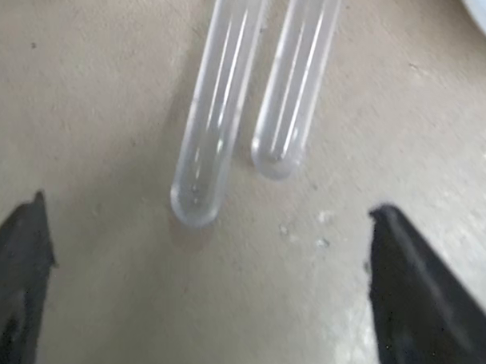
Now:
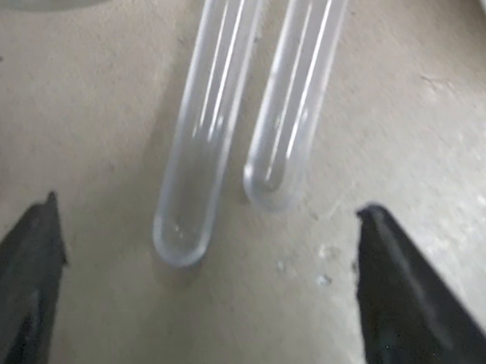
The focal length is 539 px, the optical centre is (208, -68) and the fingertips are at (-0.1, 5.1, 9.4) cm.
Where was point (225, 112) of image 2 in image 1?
[234, 93]
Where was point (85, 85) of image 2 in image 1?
[110, 69]
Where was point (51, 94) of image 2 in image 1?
[79, 77]
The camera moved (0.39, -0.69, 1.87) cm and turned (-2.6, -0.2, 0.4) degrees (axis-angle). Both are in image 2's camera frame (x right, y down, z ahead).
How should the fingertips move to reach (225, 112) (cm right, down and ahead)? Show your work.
In image 1: (234, 93)
Lens distortion: small
With the camera's turn undone = (234, 93) rotated by (2.6, 0.2, -0.4) degrees = (237, 67)
Disparity in y = 67 - 112 = -45 px
Pixels from centre = 67 - (-68) = 135 px
Depth = (focal length * move down - pixels from centre * move ahead) / disparity = (539 * (-0.69) - 135 * 1.87) / (-45) = (-371.91 - 252.45) / (-45) = -624.36 / (-45) = 13.9 cm
Right of the camera ~ 0.4 cm
Down from the camera ~ 4.4 cm
Offset = (right, down, depth) - fingertips = (0.4, 4.4, 13.9) - (-0.1, 5.1, 9.4) = (0.5, -0.7, 4.5) cm
Between the fingers? no
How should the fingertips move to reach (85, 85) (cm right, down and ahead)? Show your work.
In image 1: (110, 69)
Lens distortion: small
With the camera's turn undone = (110, 69) rotated by (2.6, 0.2, -0.4) degrees = (114, 44)
Disparity in y = 44 - 85 = -41 px
Pixels from centre = 44 - (-68) = 112 px
Depth = (focal length * move down - pixels from centre * move ahead) / disparity = (539 * (-0.69) - 112 * 1.87) / (-41) = (-371.91 - 209.44) / (-41) = -581.35 / (-41) = 14.2 cm
Right of the camera ~ -3.2 cm
Down from the camera ~ 3.8 cm
Offset = (right, down, depth) - fingertips = (-3.2, 3.8, 14.2) - (-0.1, 5.1, 9.4) = (-3.1, -1.3, 4.8) cm
Between the fingers? no
